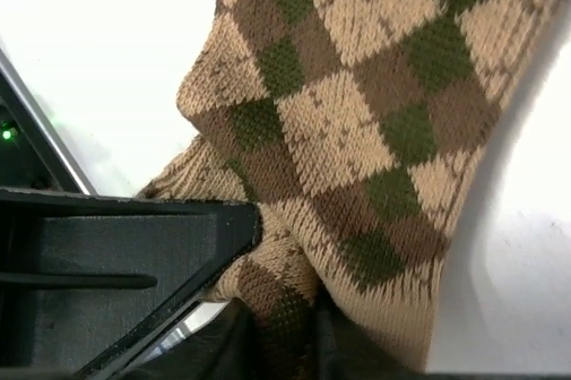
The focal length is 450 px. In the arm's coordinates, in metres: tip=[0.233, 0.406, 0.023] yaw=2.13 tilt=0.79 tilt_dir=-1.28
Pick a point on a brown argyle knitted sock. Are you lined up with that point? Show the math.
Brown argyle knitted sock: pixel (346, 93)
Going straight down, the gripper lands at: (315, 273)
Error right in the image ≈ 0.013 m
Error up in the image ≈ 0.070 m
Image right, in the arm's axes = (cos(yaw), sin(yaw)) = (cos(2.13), sin(2.13)) = (-0.531, 0.848)
Image up, in the arm's axes = (-sin(yaw), cos(yaw)) = (-0.848, -0.531)
Move = error right * image right + error up * image up = 0.013 * (-0.531, 0.848) + 0.070 * (-0.848, -0.531) = (-0.066, -0.026) m
New position = tip + move = (0.233, 0.406) + (-0.066, -0.026) = (0.167, 0.380) m
Length of the move = sqrt((-0.066)^2 + (-0.026)^2) = 0.071 m
Lined up (within 0.02 m)? 0.071 >= 0.02, so no
